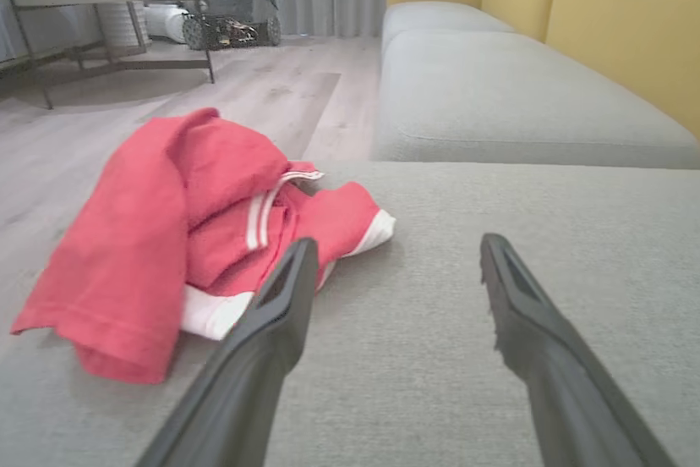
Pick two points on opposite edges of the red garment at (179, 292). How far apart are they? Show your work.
Actual span ≈ 18.6 cm
Edges: (127, 381), (270, 141)
Span in the image = sqrt((270 - 127)^2 + (381 - 141)^2) = 279 px
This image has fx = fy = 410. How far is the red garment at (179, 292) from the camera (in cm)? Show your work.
Distance from the camera = focal length * actual span / span in the image = 410 * 18.6 / 279 = 27.3 cm
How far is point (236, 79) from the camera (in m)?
2.21
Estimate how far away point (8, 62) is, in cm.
185.0
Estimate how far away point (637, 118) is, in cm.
71.5
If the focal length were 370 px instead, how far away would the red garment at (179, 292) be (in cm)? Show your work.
Distance from the camera = focal length * actual span / span in the image = 370 * 18.6 / 279 = 24.7 cm
